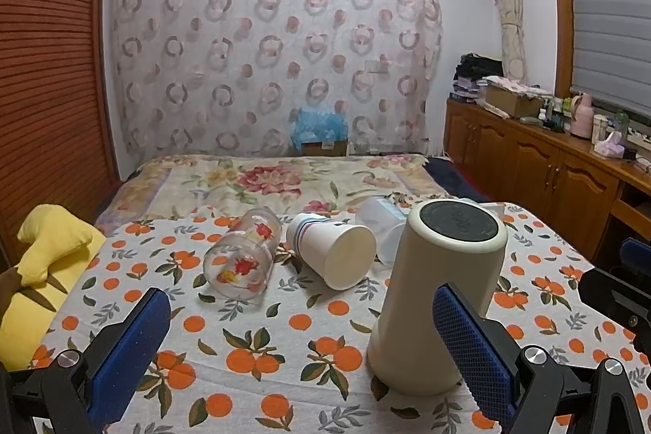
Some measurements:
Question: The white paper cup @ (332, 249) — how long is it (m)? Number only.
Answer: 0.098

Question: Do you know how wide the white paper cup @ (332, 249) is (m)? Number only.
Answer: 0.062

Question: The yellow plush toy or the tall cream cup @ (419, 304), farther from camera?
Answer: yellow plush toy

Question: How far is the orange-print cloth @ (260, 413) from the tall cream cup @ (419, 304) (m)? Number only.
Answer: 0.139

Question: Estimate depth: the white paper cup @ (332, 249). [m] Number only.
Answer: 0.302

